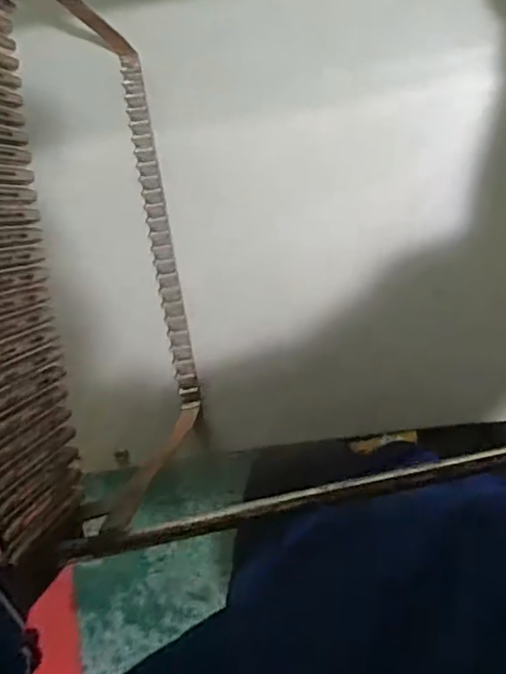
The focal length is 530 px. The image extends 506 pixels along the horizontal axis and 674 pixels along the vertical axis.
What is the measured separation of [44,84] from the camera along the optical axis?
54.0 cm

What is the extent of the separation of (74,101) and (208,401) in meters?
0.332

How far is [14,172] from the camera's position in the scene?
1.247 feet

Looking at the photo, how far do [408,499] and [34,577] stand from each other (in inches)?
8.87

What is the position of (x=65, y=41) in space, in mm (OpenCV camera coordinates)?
(-191, -297, 526)

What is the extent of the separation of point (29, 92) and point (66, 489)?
1.197 ft

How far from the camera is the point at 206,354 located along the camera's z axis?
55.7cm

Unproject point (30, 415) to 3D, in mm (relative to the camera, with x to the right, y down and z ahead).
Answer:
(-129, 38, 395)

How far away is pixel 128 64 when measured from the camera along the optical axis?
0.508 m

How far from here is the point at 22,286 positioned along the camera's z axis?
391mm

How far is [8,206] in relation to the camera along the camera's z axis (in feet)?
1.239

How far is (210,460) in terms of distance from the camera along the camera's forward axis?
56.9 centimetres

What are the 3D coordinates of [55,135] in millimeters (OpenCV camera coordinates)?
(-201, -211, 568)

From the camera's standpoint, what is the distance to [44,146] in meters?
0.568

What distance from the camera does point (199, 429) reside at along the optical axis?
1.857 ft

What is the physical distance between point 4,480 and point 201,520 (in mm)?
114
